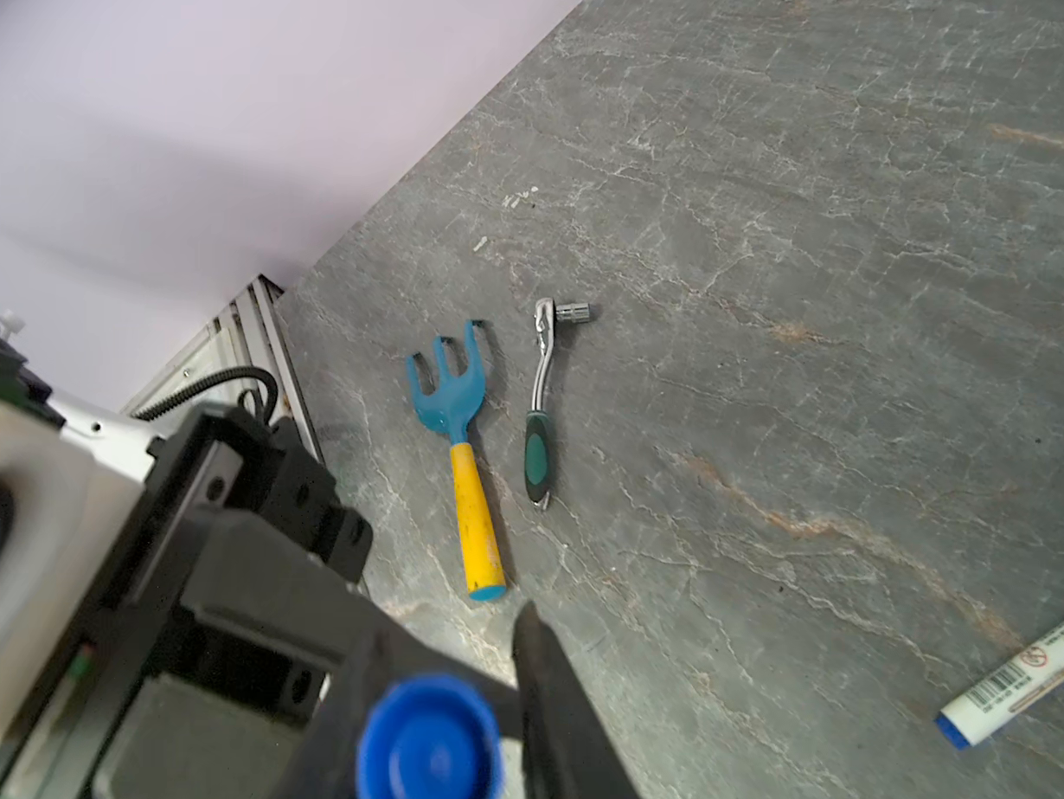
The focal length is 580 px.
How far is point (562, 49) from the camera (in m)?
0.613
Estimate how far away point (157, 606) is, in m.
0.122
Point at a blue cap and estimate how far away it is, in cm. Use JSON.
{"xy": [429, 750], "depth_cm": 6.4}
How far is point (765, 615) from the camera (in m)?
0.311
